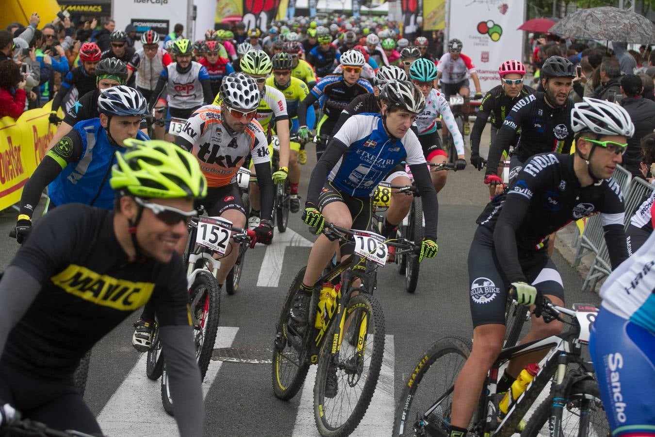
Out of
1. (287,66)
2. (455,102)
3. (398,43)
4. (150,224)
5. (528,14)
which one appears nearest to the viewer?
(150,224)

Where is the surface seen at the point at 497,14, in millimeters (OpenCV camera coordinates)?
(4801, -5777, 25016)

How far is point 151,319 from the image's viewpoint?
5777mm

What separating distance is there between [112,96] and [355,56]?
254 inches

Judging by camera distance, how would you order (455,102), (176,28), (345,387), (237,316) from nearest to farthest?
(345,387)
(237,316)
(455,102)
(176,28)

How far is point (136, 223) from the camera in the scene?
9.55 ft

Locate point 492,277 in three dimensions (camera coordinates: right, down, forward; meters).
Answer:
(0.87, 0.31, 4.68)

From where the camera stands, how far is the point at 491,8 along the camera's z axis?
82.2 feet

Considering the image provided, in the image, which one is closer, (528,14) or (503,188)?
(503,188)

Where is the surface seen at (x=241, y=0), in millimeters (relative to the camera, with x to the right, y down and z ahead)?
(-3275, -8274, 33594)

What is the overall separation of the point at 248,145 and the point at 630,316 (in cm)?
410

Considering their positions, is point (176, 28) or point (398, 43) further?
point (398, 43)

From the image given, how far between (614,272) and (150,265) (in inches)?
72.3

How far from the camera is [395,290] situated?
8.96m

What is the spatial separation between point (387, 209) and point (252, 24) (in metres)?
26.2

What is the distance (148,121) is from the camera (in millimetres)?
14086

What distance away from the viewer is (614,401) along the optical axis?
3.30 meters

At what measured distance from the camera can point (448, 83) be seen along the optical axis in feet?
64.1

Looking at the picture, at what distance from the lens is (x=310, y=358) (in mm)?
5605

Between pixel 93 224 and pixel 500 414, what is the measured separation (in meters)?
2.32

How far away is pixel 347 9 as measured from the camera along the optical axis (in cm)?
6141

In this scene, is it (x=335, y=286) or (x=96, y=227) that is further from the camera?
(x=335, y=286)

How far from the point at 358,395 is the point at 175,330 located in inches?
85.0
